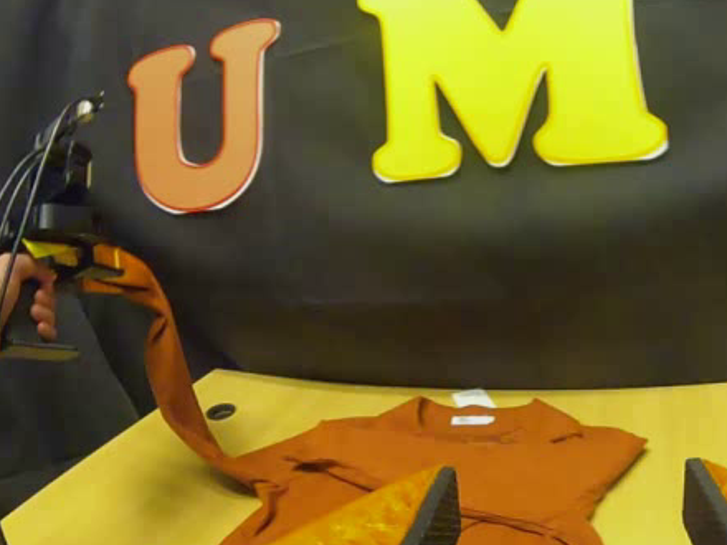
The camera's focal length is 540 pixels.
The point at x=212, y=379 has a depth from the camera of 981 millimetres.
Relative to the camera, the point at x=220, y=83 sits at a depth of 754 millimetres.
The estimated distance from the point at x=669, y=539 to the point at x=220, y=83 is 862 millimetres.
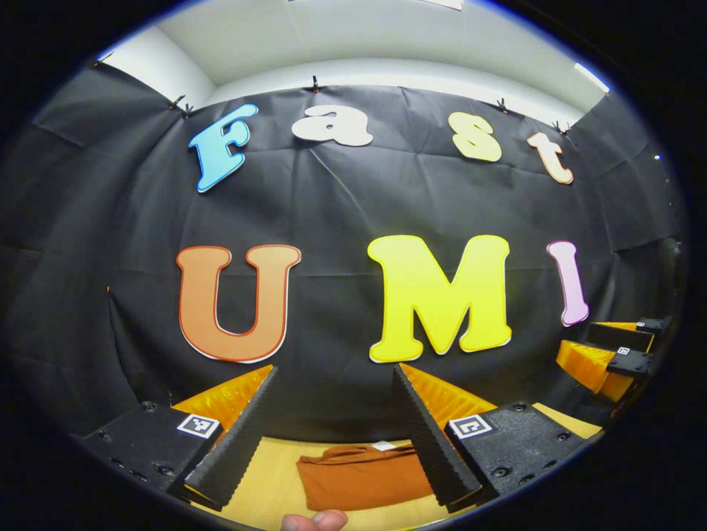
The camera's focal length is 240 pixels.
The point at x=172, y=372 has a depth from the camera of 424 millimetres.
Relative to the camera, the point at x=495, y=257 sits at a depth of 525 millimetres.
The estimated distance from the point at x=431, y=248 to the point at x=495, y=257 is 180 millimetres.
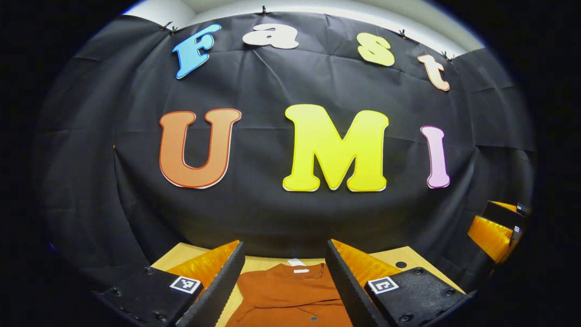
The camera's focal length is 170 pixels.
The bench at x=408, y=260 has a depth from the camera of 487 millimetres.
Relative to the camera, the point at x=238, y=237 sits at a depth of 546 millimetres.
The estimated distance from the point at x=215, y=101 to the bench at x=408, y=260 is 1070 millimetres.
